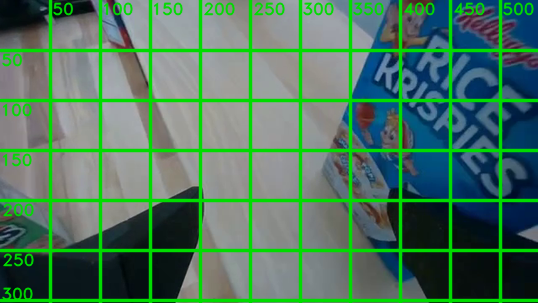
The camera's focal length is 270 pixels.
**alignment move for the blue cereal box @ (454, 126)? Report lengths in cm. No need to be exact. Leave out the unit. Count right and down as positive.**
+4, -4

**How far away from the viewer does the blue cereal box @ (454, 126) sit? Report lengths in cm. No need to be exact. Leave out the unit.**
8

